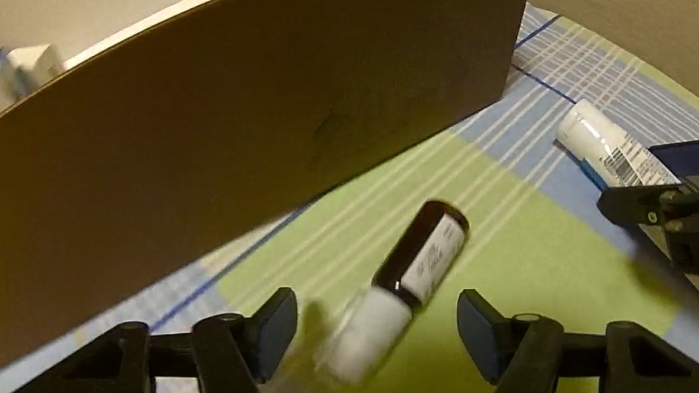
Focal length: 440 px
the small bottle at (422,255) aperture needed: 22 millimeters
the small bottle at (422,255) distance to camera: 174 millimeters
